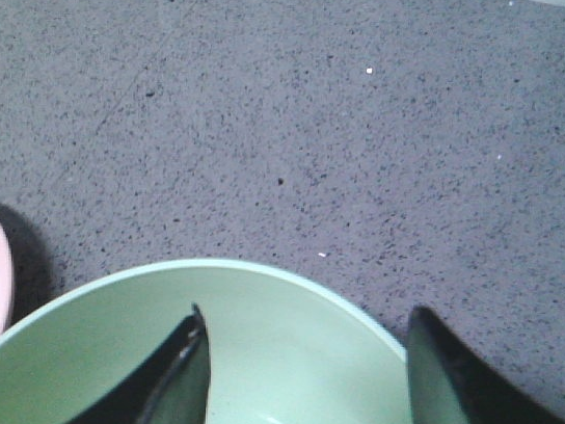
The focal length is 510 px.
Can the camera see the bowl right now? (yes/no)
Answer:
Yes
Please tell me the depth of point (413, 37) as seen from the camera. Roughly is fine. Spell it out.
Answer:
Thirty-nine centimetres
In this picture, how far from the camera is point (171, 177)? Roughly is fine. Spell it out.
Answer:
Thirty-four centimetres
